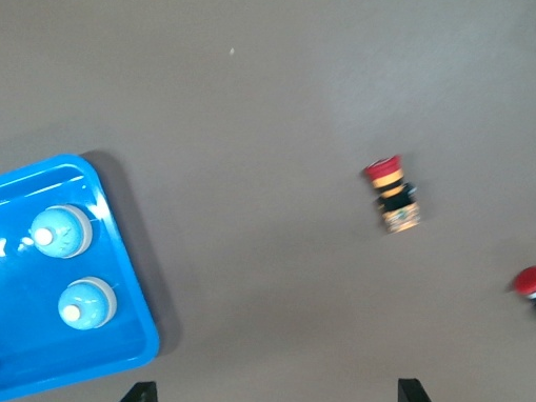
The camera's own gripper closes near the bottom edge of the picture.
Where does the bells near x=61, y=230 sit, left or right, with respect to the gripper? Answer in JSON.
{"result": "left"}
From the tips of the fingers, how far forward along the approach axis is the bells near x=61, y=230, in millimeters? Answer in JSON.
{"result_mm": 304}
